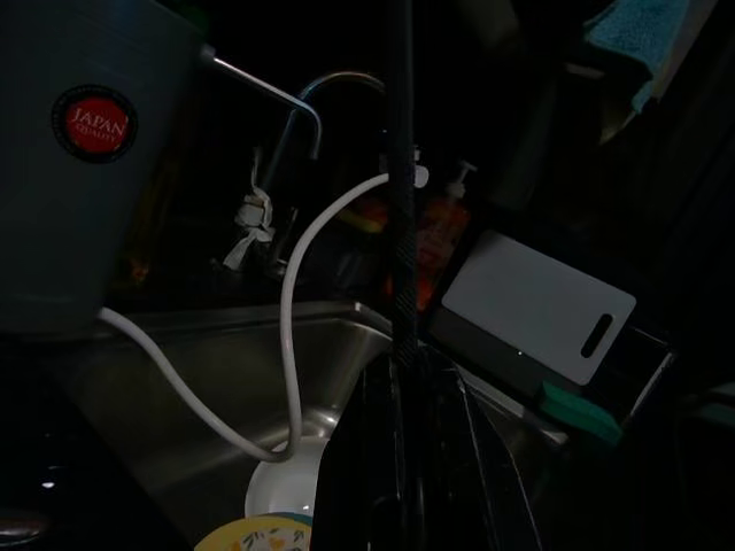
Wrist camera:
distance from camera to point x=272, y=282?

The depth is 64.4 cm.

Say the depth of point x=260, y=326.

58.6 cm, roughly.

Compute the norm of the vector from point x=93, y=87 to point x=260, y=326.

I get 34.6 cm.

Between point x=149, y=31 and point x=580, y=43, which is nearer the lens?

It's point x=149, y=31.

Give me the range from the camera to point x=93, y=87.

About 29.7 cm.

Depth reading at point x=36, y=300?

The depth is 34.0 cm.

